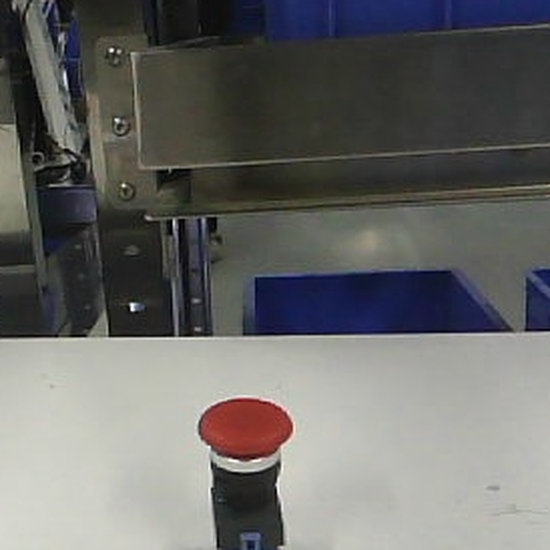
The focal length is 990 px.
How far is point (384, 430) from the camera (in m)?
0.531
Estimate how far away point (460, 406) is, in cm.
54.7
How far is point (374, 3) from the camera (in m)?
0.579
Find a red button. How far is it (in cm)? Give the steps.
Location: (237, 426)
Opposite edges: (199, 428), (292, 428)
Size in pixels = 292 - 199 = 93 px
Real size ≈ 3.7 cm
Distance = focal length * real size / size in pixels = 990 * 3.7 / 93 = 39.4 cm
